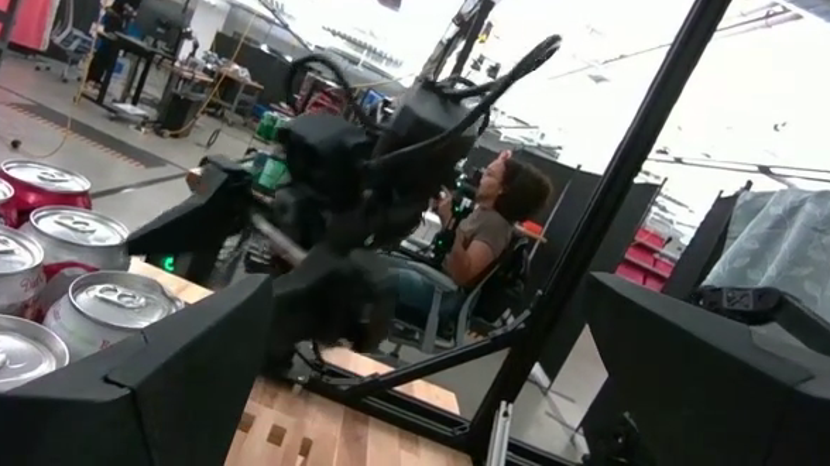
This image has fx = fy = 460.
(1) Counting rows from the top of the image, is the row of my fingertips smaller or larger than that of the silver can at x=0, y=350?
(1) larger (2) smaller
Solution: (2)
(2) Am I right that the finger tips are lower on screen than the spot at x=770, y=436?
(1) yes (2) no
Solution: (2)
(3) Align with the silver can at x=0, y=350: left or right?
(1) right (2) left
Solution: (2)
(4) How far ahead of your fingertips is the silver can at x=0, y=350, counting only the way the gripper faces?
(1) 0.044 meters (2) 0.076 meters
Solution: (1)
